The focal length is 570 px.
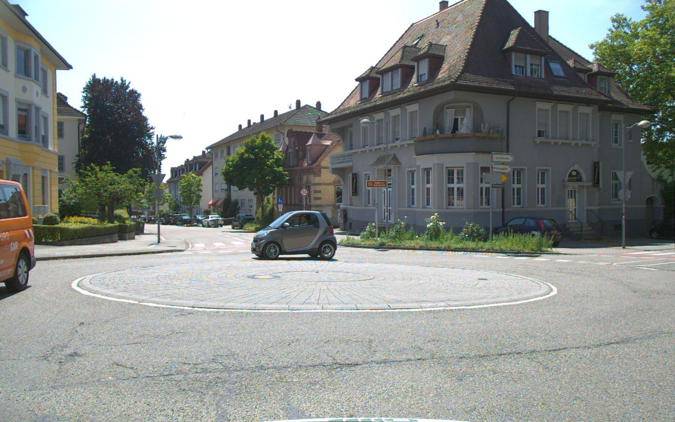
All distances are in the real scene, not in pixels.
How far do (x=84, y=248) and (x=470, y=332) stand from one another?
767 inches

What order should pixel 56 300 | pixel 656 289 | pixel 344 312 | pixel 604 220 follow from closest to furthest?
pixel 344 312 < pixel 56 300 < pixel 656 289 < pixel 604 220

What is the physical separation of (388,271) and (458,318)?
22.0 ft

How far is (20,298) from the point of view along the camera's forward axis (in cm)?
934

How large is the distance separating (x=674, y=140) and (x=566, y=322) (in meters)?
40.8

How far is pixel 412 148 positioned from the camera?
35.1m

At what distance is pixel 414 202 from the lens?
3538 cm

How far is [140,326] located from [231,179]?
161 feet

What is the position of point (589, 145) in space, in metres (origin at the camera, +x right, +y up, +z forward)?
(15.70, 3.78, 36.26)

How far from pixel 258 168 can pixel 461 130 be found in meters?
28.3

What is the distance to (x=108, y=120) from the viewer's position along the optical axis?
52.6 metres

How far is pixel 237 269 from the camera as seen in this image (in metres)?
14.4

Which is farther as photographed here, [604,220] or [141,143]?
[141,143]

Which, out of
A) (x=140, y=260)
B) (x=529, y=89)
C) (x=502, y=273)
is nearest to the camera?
(x=502, y=273)

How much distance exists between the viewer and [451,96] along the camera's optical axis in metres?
31.5

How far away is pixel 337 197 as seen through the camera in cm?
5599

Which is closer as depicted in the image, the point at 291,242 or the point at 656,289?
the point at 656,289

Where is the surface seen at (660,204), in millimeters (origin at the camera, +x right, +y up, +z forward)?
(23523, 211, 42042)

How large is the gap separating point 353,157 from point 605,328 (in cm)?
3528

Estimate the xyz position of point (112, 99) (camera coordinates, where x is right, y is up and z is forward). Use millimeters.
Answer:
(-21296, 9502, 52400)

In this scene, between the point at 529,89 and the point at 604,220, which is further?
the point at 604,220

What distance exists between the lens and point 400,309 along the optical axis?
8.19 m

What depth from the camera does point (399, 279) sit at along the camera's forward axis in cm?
1267
